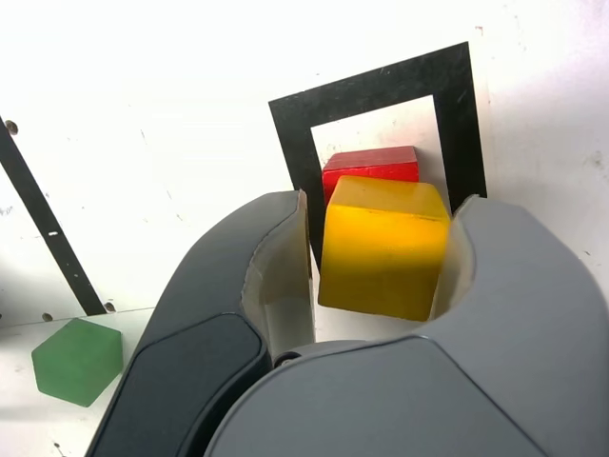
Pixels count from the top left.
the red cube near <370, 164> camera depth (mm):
159
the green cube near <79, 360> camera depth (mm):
252
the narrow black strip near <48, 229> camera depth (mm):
259
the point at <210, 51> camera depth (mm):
190
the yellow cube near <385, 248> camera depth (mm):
120
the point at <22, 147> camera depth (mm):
237
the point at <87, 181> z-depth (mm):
237
